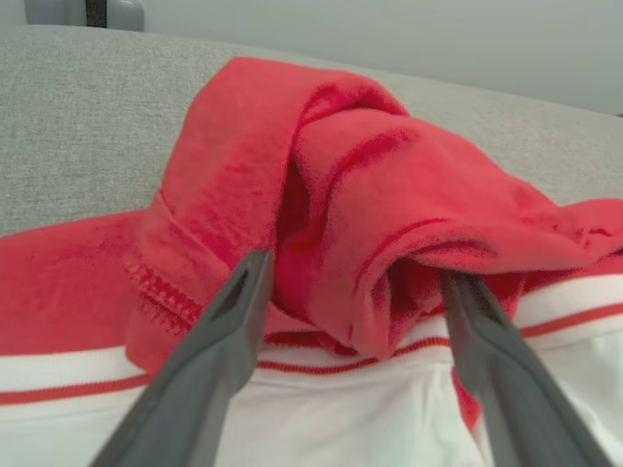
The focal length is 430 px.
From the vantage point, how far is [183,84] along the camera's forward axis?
0.252 metres

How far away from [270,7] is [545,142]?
1.265 ft

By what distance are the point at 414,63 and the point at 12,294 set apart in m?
0.651

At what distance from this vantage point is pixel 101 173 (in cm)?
18.9

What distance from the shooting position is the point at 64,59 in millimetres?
247

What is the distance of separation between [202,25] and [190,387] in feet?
1.848

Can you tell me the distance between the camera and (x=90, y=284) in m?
0.156

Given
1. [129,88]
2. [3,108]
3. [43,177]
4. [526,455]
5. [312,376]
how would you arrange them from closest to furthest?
1. [526,455]
2. [312,376]
3. [43,177]
4. [3,108]
5. [129,88]

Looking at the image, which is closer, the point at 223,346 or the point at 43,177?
the point at 223,346

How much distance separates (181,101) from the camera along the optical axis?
240 mm

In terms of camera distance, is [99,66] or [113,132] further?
[99,66]

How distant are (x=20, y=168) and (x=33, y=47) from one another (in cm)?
10.9

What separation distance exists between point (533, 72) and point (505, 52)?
0.317ft

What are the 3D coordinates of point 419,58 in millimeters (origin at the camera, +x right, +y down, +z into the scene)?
(170, -278, 669)

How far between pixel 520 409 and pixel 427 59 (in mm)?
699

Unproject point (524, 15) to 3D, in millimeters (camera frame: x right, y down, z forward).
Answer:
(338, -350, 651)

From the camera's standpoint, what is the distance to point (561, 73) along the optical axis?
2.548 feet

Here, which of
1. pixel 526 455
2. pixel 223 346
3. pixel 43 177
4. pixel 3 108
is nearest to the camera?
pixel 526 455

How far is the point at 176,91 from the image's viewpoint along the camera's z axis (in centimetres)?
24.5

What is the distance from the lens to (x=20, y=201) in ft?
0.564

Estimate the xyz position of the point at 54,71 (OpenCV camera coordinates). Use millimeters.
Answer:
(-133, -84, 237)

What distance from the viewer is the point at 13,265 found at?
0.509 ft
